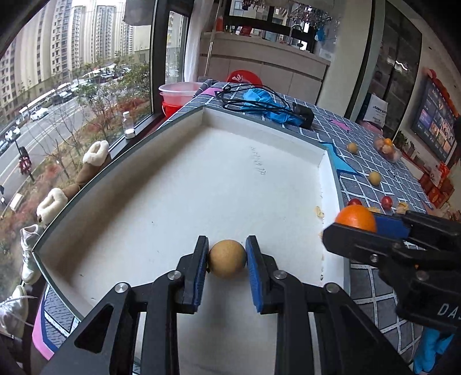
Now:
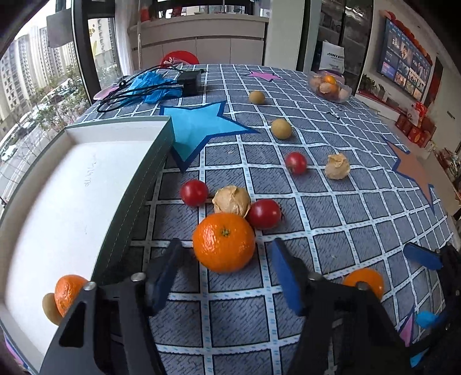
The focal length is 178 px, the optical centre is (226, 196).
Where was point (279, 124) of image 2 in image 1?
[376, 175]
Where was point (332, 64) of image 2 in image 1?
[375, 117]
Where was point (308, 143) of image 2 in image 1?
[385, 191]
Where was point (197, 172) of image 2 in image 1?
[345, 193]
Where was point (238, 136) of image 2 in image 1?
[354, 175]
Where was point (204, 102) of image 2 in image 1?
[319, 139]
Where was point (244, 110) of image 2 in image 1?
[347, 156]
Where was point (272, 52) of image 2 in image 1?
[327, 95]
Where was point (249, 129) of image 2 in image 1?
[357, 173]
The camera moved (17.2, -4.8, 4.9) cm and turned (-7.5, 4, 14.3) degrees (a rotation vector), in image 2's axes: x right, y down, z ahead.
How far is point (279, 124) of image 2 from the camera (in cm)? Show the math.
Match in image 1: (376, 175)
Lens distortion: too large to triangulate
Estimated depth ≈ 19.5 cm
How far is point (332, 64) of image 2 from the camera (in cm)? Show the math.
Match in image 1: (375, 117)
Lens distortion: too large to triangulate
Estimated depth ≈ 109.0 cm
